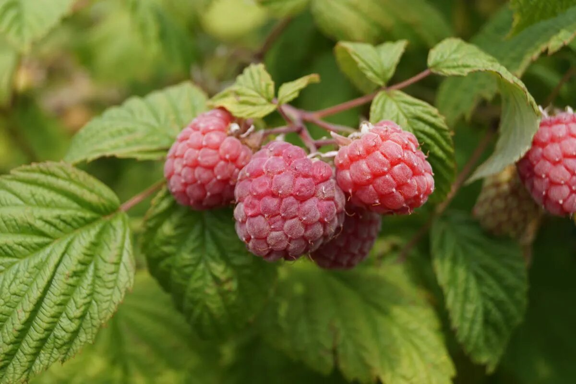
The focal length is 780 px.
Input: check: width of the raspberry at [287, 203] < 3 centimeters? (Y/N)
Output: Y.
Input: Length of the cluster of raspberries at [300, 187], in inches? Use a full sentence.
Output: The maximum extent of the cluster of raspberries at [300, 187] is roughly 1.9 inches.
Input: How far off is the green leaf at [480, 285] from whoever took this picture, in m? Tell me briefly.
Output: The green leaf at [480, 285] sits 0.173 meters from the camera.
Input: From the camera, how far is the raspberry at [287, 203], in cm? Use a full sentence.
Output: Seen from the camera, the raspberry at [287, 203] lies at a depth of 13.8 centimeters.
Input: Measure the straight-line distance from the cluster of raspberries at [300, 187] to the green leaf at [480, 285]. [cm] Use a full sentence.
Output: The 3D distance between the cluster of raspberries at [300, 187] and the green leaf at [480, 285] comes to 5.8 centimeters.
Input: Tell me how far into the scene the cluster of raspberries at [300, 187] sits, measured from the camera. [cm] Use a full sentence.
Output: The cluster of raspberries at [300, 187] lies at roughly 13.8 centimeters from the camera.
